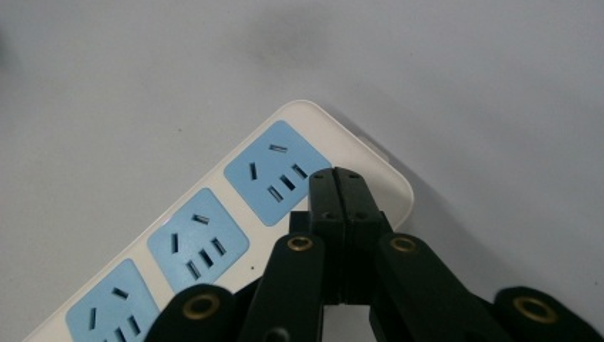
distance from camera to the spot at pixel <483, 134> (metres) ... 0.14
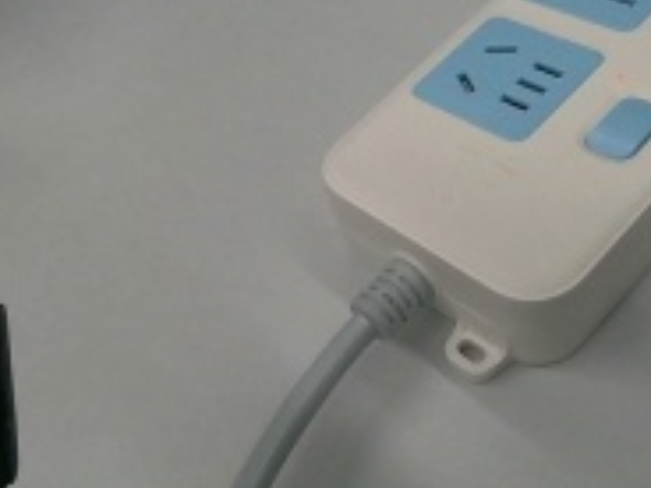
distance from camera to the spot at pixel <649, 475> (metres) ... 0.15
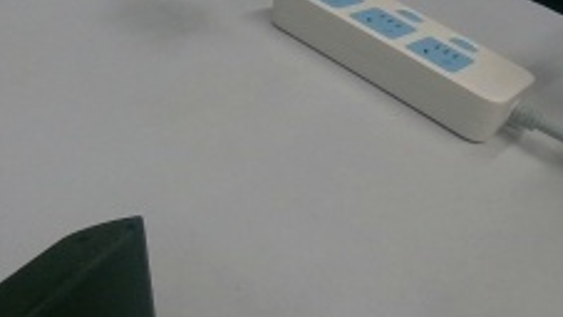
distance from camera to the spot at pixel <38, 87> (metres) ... 0.26
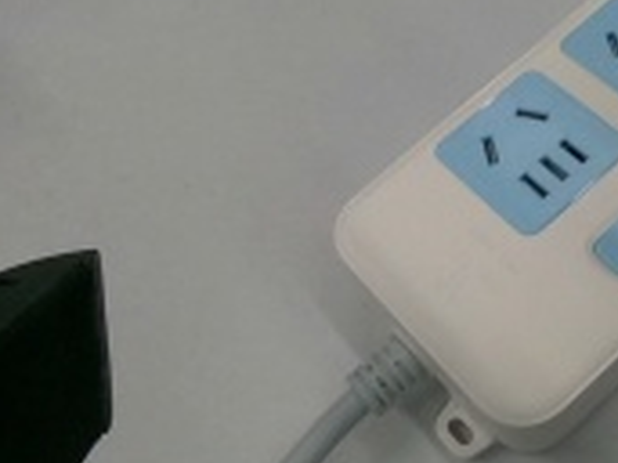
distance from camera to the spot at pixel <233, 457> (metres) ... 0.20
